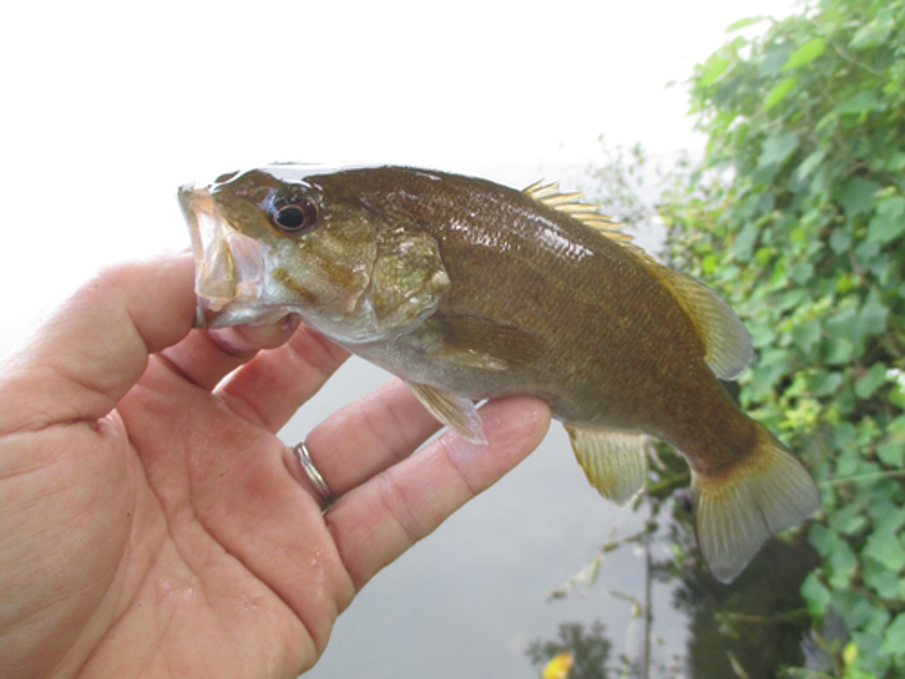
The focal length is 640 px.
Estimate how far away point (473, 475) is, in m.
0.167
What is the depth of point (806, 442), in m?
0.242
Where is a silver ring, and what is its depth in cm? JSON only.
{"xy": [314, 475], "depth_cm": 17.7}
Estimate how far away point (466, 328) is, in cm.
15.4
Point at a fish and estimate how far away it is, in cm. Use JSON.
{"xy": [509, 321], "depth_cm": 15.5}
